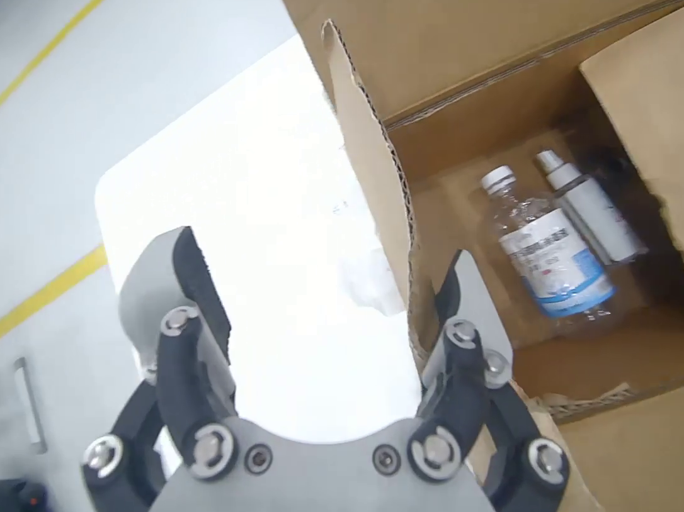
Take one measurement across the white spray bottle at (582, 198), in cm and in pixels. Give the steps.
True size ≈ 13.7 cm
Edges: (546, 150), (629, 262)
Size in pixels = √((629 − 546)² + (262 − 150)²) = 139 px
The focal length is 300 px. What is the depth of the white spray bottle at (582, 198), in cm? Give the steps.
Distance from the camera = focal length × true size / size in pixels = 300 × 13.7 / 139 = 29.6 cm
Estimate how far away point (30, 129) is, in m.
1.624
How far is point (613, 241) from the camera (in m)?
0.278
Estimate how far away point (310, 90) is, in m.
0.434
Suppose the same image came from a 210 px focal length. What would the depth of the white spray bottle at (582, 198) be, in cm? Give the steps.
Distance from the camera = focal length × true size / size in pixels = 210 × 13.7 / 139 = 20.7 cm
